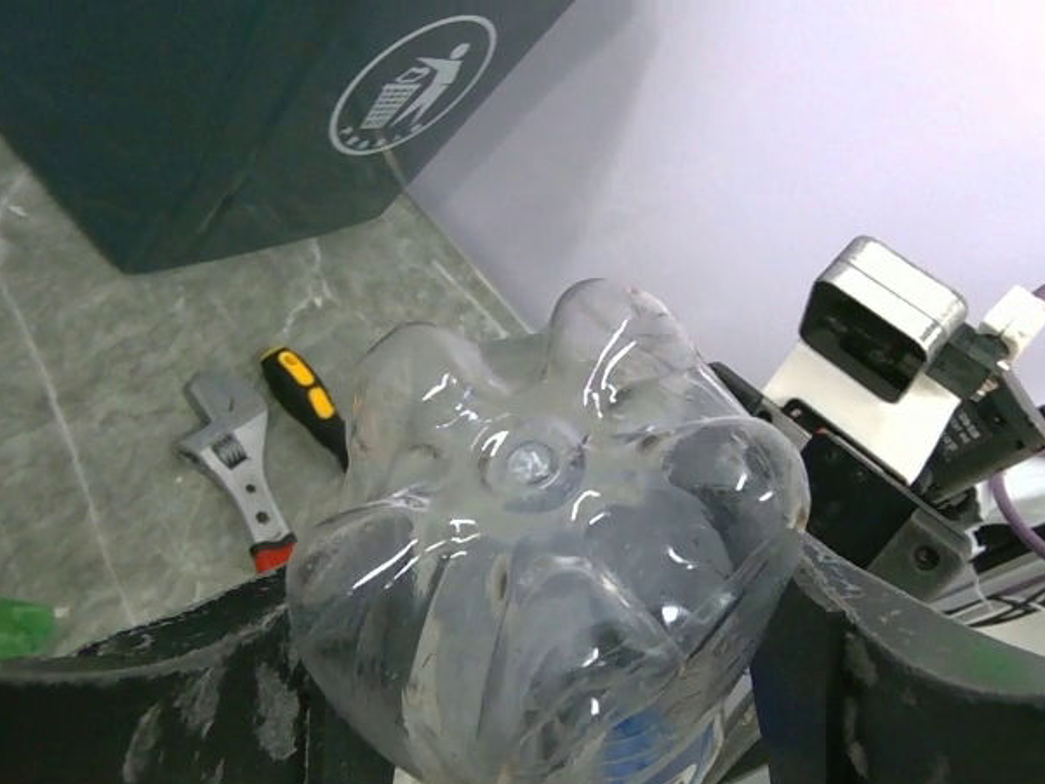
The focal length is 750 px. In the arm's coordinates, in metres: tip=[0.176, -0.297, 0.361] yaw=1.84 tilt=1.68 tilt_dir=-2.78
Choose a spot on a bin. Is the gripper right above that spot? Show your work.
Bin: pixel (225, 126)
Where the gripper would land: below the image
Gap right in the image ≈ -0.130 m
Gap up in the image ≈ 0.309 m
Image right, in the arm's axes = (cos(yaw), sin(yaw)) = (cos(1.84), sin(1.84)) = (-0.266, 0.964)
Image up, in the arm's axes = (-sin(yaw), cos(yaw)) = (-0.964, -0.266)
Move = gap right × image right + gap up × image up = -0.130 × (-0.266, 0.964) + 0.309 × (-0.964, -0.266) = (-0.263, -0.208) m
Target = tip + move = (0.176, -0.297) + (-0.263, -0.208) = (-0.087, -0.505) m
Length of the move = √((-0.263)² + (-0.208)²) = 0.335 m
Lined up (within 0.02 m)? 0.335 ≥ 0.02, so no
